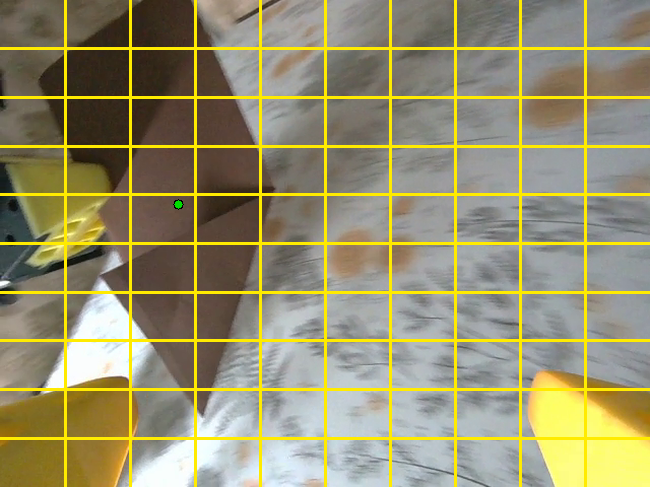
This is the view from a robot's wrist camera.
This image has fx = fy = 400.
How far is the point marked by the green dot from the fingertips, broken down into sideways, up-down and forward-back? 7.0 centimeters left, 1.0 centimeters up and 10.6 centimeters forward
